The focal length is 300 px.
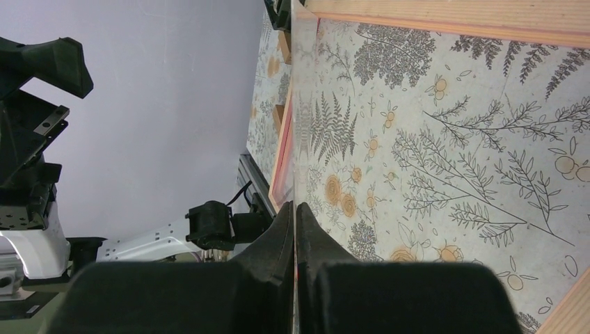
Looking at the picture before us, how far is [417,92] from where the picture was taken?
0.263m

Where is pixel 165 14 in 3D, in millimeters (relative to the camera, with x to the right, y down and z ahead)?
(-296, -349, 670)

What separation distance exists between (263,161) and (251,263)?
60.8 cm

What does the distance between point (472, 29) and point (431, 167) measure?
0.105 metres

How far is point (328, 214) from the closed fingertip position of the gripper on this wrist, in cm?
25.9

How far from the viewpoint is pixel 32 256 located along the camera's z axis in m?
0.467

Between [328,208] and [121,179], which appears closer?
[328,208]

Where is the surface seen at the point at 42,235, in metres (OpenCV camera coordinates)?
(-0.374, 0.095, 0.435)

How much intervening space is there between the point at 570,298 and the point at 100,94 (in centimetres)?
84.1

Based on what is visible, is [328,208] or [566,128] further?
[328,208]

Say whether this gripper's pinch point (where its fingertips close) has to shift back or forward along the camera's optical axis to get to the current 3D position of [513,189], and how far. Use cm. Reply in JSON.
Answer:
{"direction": "forward", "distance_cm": 3.8}

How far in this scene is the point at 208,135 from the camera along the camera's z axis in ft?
2.680

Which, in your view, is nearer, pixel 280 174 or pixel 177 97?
pixel 280 174

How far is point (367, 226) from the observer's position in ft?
1.059

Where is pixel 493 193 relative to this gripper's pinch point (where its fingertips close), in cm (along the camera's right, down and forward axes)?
(13.2, -0.3, 5.0)

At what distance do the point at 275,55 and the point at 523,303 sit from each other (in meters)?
0.568

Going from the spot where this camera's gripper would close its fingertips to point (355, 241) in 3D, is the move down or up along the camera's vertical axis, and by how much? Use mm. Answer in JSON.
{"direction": "down", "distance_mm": 62}

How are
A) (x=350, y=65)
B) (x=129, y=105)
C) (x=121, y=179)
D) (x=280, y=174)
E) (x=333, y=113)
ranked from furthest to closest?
(x=121, y=179) > (x=129, y=105) > (x=280, y=174) > (x=333, y=113) > (x=350, y=65)

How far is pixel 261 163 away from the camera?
2.242 feet

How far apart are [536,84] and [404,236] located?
0.154m

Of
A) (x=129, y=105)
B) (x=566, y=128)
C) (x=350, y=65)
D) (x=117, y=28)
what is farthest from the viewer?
(x=129, y=105)

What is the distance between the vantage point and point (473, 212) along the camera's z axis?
21.3 cm

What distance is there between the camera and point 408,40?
27.4 cm

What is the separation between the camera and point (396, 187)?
0.284 metres

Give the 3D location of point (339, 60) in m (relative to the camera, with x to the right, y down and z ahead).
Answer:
(0.053, -0.140, 0.382)

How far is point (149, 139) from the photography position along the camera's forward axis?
770 millimetres

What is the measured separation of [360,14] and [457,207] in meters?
0.242
